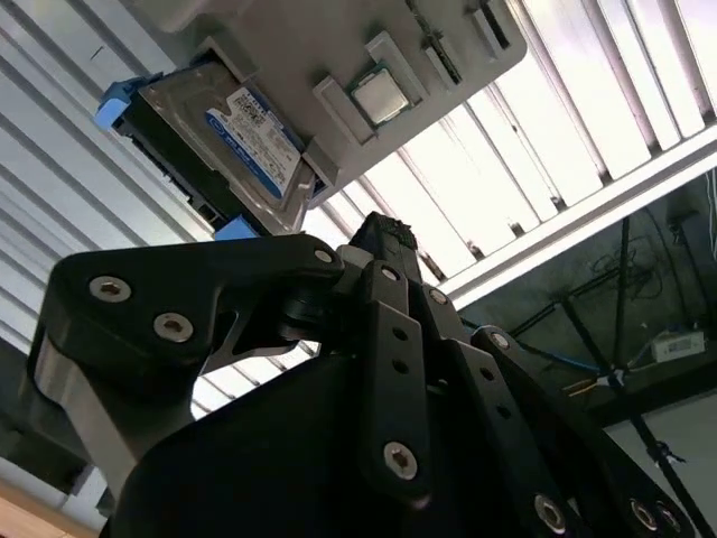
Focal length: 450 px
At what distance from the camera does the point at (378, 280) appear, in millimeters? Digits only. 115
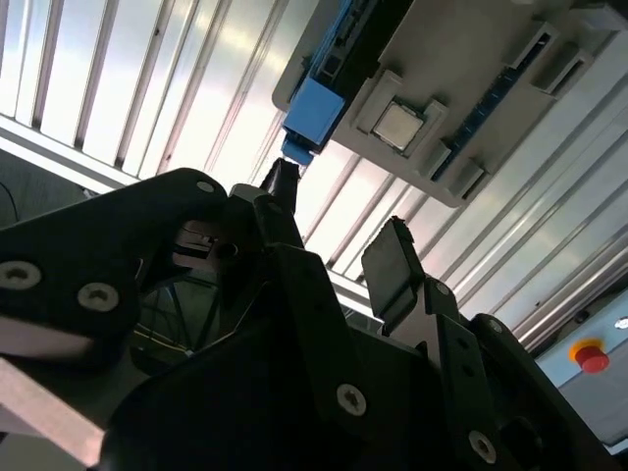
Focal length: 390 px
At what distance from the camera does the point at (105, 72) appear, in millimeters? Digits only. 338
